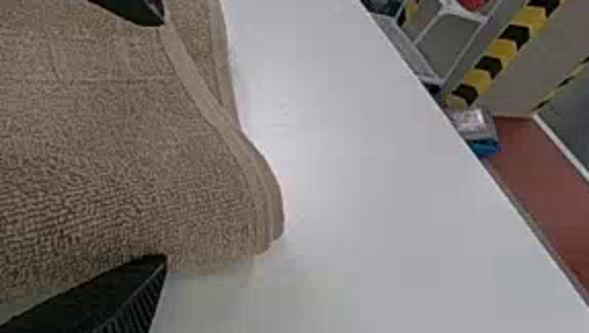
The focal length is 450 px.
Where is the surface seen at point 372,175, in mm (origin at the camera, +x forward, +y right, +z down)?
(322, 57, 7)

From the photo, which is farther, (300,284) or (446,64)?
(446,64)

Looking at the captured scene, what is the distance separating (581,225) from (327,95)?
7.299ft

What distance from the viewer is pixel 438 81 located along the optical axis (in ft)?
7.45

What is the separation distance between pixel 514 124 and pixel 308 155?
2.63 meters

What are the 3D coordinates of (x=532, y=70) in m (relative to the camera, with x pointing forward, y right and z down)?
(2.257, 1.287, -0.515)

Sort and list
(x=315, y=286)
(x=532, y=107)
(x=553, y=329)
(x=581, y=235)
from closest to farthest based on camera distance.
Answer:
(x=315, y=286), (x=553, y=329), (x=581, y=235), (x=532, y=107)

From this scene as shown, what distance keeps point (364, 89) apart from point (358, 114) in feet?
0.14

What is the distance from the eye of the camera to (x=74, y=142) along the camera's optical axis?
207 mm

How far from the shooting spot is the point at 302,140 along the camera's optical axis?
12.43 inches

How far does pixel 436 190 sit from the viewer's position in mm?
343

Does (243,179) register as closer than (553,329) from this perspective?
Yes

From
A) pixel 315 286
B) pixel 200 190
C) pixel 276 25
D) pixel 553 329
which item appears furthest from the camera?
pixel 276 25

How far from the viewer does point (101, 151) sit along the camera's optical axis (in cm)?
20.9

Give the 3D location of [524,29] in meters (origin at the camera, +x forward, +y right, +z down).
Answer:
(1.946, 1.076, -0.639)

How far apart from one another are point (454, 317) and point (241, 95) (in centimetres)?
20.2

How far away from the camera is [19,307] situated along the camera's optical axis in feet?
0.60

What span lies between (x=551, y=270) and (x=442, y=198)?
0.10 m

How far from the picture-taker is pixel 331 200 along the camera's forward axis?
28.9 centimetres

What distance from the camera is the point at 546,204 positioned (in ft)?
6.76

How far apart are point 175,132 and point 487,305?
0.725 ft

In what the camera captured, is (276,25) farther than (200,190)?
Yes

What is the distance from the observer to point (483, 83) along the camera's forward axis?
2.16m
